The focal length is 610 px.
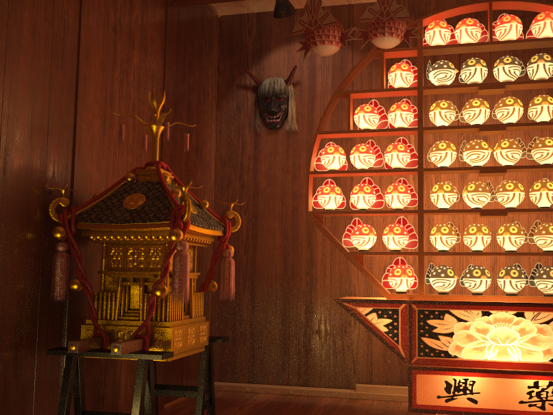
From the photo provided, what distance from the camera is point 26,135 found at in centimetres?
228

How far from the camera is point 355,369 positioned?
3.74m

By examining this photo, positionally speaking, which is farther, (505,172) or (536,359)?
(505,172)

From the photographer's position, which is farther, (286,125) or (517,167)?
(286,125)

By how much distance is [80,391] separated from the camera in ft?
7.43

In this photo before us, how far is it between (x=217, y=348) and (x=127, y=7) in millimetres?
2172

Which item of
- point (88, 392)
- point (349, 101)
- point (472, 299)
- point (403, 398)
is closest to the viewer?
point (88, 392)

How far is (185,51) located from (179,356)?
6.64ft

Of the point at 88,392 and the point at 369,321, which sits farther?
the point at 369,321

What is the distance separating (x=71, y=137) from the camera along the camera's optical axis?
2.55m

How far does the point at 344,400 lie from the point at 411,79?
6.20 feet

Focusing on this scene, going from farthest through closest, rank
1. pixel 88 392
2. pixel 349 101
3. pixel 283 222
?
pixel 283 222 > pixel 349 101 > pixel 88 392

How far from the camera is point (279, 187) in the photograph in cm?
401

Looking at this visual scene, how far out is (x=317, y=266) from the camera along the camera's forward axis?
3880 millimetres

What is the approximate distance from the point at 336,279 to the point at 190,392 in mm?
1432

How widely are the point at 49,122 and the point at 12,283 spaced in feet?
2.11

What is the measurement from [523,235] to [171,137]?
1.97m

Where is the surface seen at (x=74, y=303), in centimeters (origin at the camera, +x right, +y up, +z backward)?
(-84, -40, -253)

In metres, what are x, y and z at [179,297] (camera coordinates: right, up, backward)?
(-0.35, -0.33, -2.19)

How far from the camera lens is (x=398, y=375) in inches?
144

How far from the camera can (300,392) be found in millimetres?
3697

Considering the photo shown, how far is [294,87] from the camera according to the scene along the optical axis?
4.07 meters

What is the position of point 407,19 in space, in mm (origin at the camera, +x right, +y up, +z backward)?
(643, 922, -2971)
